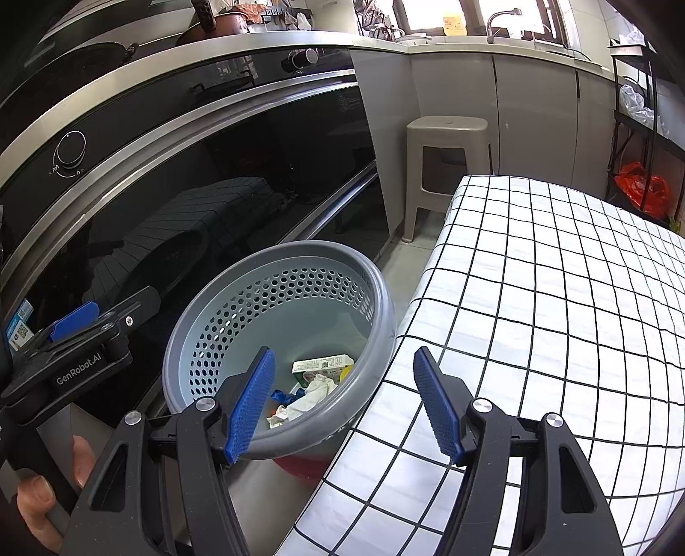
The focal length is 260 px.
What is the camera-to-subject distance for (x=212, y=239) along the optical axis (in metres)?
0.374

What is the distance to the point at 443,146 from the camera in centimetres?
71.2

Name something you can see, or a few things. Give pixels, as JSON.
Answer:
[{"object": "sink tap", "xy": [489, 31]}]

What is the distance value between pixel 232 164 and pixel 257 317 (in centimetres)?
25.0

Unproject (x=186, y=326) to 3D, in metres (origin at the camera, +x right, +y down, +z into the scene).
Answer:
(-0.201, 0.044, 0.291)

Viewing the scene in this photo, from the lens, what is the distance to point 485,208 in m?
0.340

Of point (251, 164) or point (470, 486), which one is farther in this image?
point (251, 164)

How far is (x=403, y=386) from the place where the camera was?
196 millimetres

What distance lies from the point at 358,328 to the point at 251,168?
1.042ft

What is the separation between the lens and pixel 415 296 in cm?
26.6

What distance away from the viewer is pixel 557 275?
0.223 metres

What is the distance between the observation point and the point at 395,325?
220 millimetres

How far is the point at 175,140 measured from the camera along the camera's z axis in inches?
10.47

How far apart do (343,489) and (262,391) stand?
4.49 inches

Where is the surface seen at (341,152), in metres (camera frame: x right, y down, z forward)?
(-0.006, -0.339, 0.578)

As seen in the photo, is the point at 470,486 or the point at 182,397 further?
the point at 182,397

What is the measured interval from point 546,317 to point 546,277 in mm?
59

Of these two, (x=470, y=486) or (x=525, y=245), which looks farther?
(x=525, y=245)
